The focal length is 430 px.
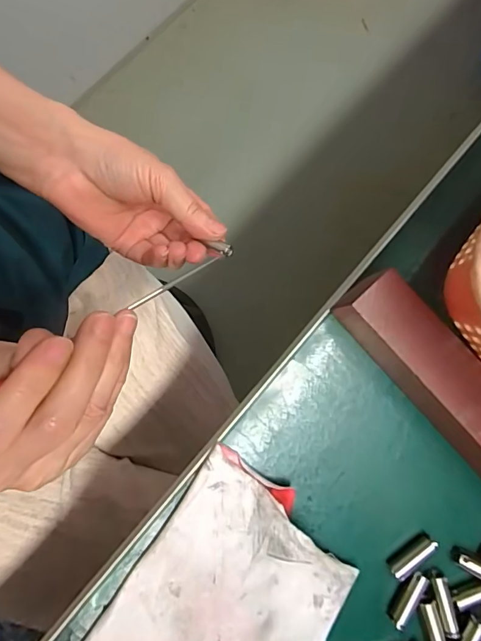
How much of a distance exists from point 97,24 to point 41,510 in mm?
881

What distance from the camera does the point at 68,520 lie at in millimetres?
353

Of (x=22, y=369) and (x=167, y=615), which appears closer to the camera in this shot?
(x=22, y=369)

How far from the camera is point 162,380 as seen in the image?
1.302 ft

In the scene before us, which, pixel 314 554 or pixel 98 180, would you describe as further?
pixel 98 180

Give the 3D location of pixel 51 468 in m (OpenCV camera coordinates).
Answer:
(-0.082, 0.060, 0.196)

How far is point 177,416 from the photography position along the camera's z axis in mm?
403

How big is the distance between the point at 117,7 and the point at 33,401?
0.908 meters

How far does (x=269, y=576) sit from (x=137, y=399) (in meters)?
0.211

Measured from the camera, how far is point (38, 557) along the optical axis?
0.347 m

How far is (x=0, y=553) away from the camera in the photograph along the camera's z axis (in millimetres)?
348

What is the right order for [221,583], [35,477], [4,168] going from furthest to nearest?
[4,168]
[221,583]
[35,477]

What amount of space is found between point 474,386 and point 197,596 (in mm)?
153

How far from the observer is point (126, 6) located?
76.7 centimetres

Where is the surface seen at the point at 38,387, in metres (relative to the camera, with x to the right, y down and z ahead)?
(-0.075, 0.022, 0.163)

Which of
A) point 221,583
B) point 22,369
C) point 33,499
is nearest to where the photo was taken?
point 22,369

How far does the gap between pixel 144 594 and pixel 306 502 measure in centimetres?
8.2

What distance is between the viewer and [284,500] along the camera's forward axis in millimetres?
216

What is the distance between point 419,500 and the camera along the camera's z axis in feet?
0.754

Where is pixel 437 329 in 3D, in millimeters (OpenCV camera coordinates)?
(86, 1, 195)

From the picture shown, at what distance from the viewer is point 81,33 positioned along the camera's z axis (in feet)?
2.623

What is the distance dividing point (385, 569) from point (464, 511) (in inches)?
1.88

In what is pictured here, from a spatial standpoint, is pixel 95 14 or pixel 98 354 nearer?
pixel 98 354
